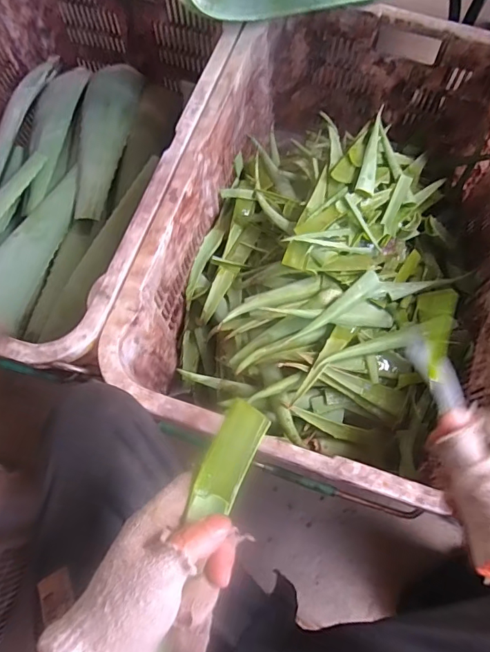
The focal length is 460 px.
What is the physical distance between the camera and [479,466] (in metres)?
0.308

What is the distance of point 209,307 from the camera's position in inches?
27.88

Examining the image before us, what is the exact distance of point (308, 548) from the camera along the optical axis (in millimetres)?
806

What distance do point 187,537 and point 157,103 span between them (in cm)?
86.3

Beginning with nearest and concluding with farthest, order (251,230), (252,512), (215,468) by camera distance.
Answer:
(215,468), (251,230), (252,512)

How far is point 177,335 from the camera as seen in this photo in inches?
29.59

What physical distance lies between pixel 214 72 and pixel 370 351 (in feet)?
1.507

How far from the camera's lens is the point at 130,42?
0.946m

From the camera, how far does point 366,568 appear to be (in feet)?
2.497

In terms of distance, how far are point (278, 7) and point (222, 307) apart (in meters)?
0.448

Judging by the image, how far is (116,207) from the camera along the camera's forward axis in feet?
2.836

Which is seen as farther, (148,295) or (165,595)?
(148,295)

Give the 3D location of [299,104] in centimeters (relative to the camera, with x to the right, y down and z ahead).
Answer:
(10.7, -42.8, 91.1)

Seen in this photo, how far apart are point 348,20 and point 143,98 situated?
0.396 metres

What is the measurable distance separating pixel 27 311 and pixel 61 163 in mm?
309

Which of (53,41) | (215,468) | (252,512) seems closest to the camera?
(215,468)

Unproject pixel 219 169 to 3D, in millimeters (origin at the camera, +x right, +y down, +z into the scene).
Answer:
(-40, -242, 729)

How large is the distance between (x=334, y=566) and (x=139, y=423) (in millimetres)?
543

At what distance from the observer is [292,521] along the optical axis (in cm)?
82.8

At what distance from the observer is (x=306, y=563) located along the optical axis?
2.620ft

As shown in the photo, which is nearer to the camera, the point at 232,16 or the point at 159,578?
the point at 159,578

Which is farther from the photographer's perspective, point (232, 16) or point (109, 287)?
point (232, 16)

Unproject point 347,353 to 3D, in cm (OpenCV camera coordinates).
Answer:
(13.7, 3.8, 61.1)
